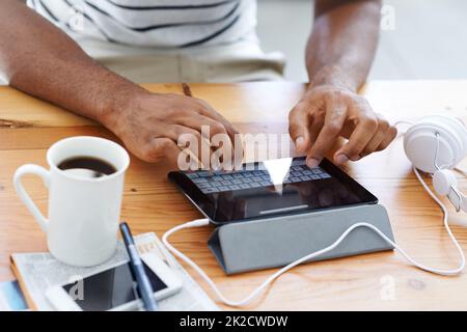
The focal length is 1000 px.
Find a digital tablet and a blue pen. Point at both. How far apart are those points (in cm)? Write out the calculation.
Digital tablet: pixel (270, 190), depth ≈ 107.7 cm
Blue pen: pixel (138, 270), depth ≈ 92.5 cm
Gap across the image ≈ 14.6 cm
Depth gap = 107.7 - 92.5 = 15.2 cm
Distance = √(gap across the image² + depth gap²) = √(14.6² + 15.2²) = 21.1 cm
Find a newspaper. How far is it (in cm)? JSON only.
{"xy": [61, 274], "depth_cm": 93.3}
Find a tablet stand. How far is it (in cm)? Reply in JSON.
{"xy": [297, 238], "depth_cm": 99.7}
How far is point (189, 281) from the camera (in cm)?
94.7
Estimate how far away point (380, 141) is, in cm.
118.9
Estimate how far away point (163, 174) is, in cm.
112.9
